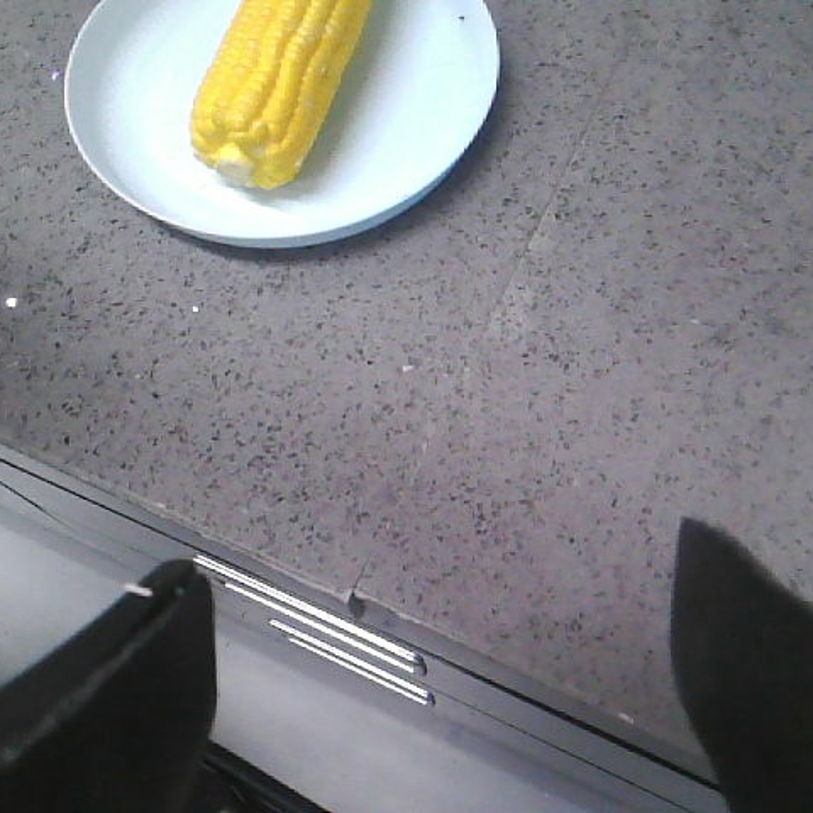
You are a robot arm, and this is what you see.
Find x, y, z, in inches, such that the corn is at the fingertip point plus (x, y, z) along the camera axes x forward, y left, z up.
7.9, 2.4, 5.9
